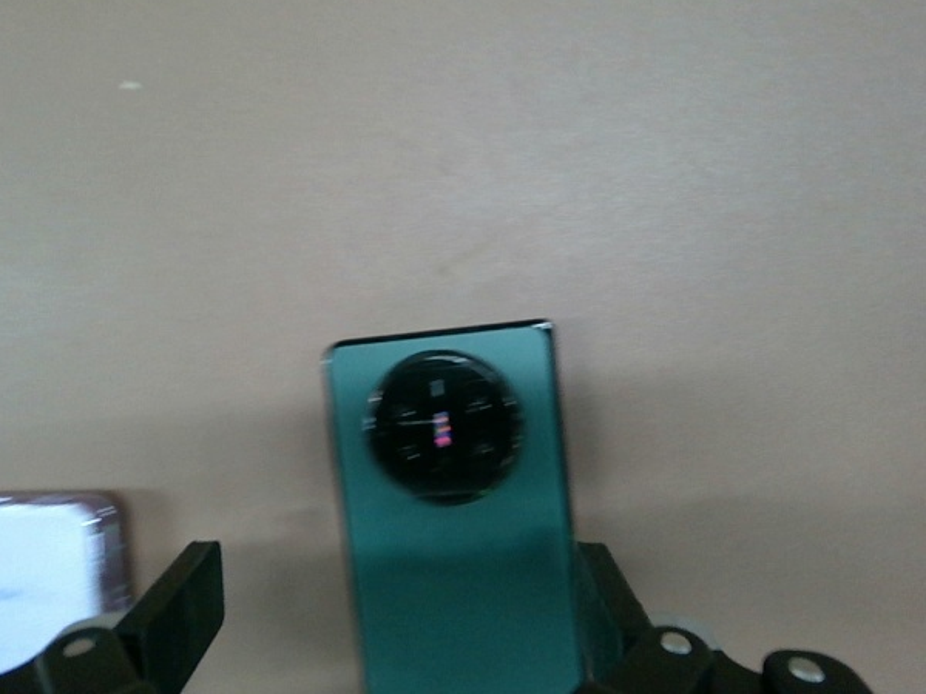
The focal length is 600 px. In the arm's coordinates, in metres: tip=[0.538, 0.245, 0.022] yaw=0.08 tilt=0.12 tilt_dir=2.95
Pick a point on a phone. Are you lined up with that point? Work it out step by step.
Phone: pixel (448, 424)
Where the gripper would land: (408, 534)
Error right in the image ≈ 0.013 m
Error up in the image ≈ 0.034 m
Image right, in the arm's axes = (cos(yaw), sin(yaw)) = (cos(0.08), sin(0.08)) = (0.997, 0.080)
Image up, in the arm's axes = (-sin(yaw), cos(yaw)) = (-0.080, 0.997)
Move = error right × image right + error up × image up = 0.013 × (0.997, 0.080) + 0.034 × (-0.080, 0.997) = (0.010, 0.035) m
Goal = tip + move = (0.538, 0.245) + (0.010, 0.035) = (0.548, 0.280) m
Length of the move = √(0.010² + 0.035²) = 0.036 m
Lined up (within 0.02 m)? 0.036 ≥ 0.02, so no
